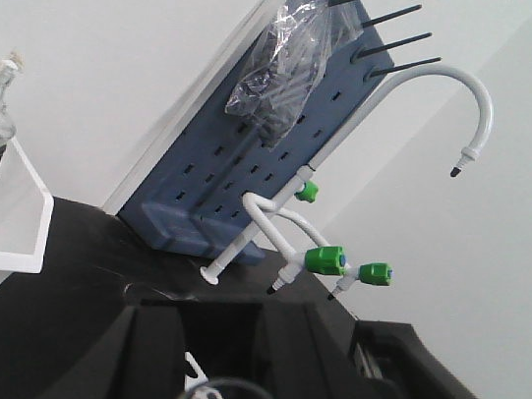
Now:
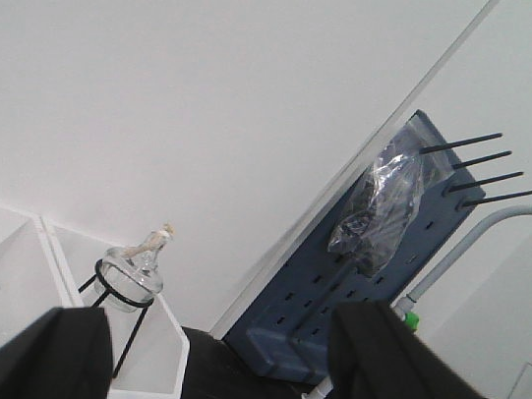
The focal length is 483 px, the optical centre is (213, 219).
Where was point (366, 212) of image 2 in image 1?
[267, 69]
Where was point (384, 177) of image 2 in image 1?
[289, 29]
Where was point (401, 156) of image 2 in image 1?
[308, 6]
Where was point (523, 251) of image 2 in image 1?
[425, 131]
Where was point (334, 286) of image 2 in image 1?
[237, 159]
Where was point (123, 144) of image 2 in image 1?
out of view
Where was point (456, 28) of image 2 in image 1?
out of view
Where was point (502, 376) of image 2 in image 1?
[395, 250]
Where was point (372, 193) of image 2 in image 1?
[274, 46]
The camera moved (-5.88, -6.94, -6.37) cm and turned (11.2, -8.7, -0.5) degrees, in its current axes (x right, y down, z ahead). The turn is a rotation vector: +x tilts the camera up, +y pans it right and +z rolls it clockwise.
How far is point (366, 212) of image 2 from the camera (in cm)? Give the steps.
In image 1: (267, 69)
Lens distortion: small
Corrected for the turn = (267, 69) rotated by (-11.2, 8.7, 0.5) degrees = (340, 166)
Parallax in y = 166 - 212 = -46 px
Pixels from centre = 166 - 219 = -53 px
Depth = (focal length * move down - pixels from centre * move ahead) / parallax = (483 * (-6.94) - (-53) * (-6.37)) / (-46) = (-3352.02 - 337.61) / (-46) = -3689.63 / (-46) = 80.2 cm
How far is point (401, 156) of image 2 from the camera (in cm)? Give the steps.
In image 1: (308, 6)
Lens distortion: small
Corrected for the turn = (308, 6) rotated by (-11.2, 8.7, 0.5) degrees = (380, 106)
Parallax in y = 106 - 156 = -50 px
Pixels from centre = 106 - 219 = -113 px
Depth = (focal length * move down - pixels from centre * move ahead) / parallax = (483 * (-6.94) - (-113) * (-6.37)) / (-50) = (-3352.02 - 719.81) / (-50) = -4071.83 / (-50) = 81.4 cm
